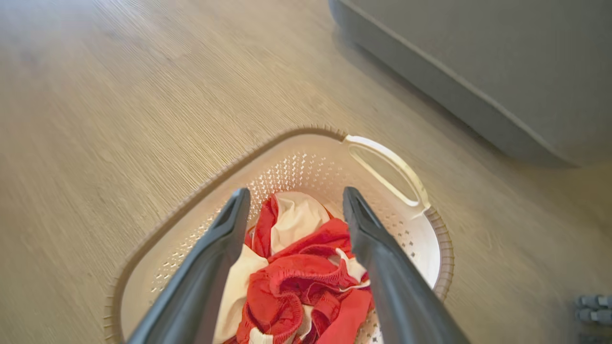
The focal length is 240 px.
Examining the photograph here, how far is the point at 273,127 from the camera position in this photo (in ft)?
1.453

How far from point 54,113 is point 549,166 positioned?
88.2 centimetres

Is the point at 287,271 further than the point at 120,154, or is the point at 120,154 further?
the point at 120,154

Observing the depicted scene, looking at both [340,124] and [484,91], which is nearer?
[484,91]

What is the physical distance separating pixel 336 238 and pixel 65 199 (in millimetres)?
428

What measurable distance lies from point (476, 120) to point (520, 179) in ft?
0.543

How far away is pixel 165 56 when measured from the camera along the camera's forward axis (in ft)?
1.587

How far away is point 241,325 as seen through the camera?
9.62 inches

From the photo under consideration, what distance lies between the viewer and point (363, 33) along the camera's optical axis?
0.445 meters

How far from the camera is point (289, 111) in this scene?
0.459 metres

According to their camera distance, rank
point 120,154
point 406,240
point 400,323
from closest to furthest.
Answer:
point 400,323 < point 406,240 < point 120,154

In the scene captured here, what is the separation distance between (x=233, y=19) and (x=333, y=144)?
0.463 meters

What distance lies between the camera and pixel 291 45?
530 mm

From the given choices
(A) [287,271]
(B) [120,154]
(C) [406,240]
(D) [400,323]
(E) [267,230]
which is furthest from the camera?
(B) [120,154]

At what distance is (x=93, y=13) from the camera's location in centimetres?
51.5

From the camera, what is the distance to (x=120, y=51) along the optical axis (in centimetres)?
47.9

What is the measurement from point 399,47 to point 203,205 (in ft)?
1.315

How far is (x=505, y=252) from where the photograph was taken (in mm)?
385

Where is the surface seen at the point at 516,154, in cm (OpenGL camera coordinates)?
(37.2, 1.8, -39.8)

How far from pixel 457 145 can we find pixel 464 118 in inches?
2.35

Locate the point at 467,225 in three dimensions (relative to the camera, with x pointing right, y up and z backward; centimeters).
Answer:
(28.2, -10.5, -39.8)

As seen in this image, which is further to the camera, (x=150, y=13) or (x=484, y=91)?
(x=150, y=13)

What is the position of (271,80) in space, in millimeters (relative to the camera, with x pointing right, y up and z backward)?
(-67, 173, -484)
